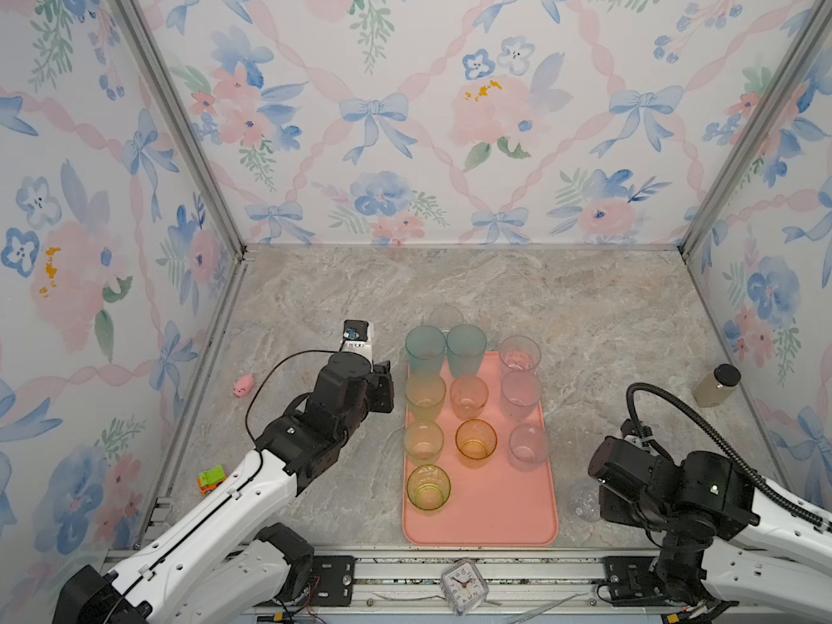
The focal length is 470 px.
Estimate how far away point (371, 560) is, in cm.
78.8
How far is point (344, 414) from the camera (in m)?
0.608
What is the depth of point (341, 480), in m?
0.862
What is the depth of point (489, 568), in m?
0.776
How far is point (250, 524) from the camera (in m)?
0.502
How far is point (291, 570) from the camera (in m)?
0.644
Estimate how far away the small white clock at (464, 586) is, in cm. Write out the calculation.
Edge pixels: (443, 596), (484, 575)
Real size ≈ 7.2 cm
Apparent size = √((484 - 443)² + (596 - 575)²) = 46 px
Distance from the camera = focal length × real size / apparent size = 470 × 7.2 / 46 = 73.6 cm
